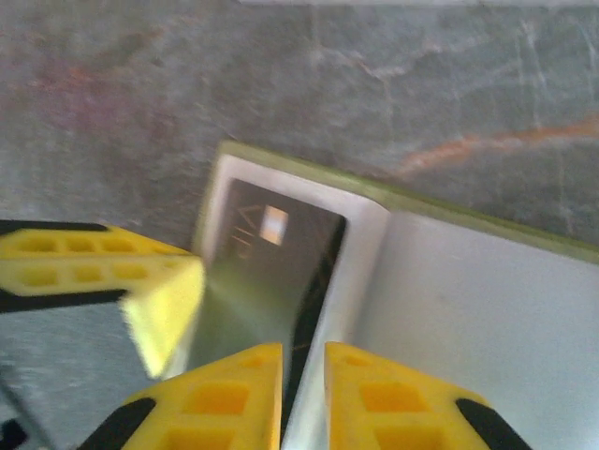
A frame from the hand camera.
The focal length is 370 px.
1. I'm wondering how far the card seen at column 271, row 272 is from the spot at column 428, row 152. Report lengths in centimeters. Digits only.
6
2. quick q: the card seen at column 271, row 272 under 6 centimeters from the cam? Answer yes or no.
No.
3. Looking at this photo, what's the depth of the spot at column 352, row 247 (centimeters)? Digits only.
11
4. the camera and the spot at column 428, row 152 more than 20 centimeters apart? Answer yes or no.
No.
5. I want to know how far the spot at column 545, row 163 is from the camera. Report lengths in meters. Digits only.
0.09
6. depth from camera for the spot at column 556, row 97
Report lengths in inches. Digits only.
4
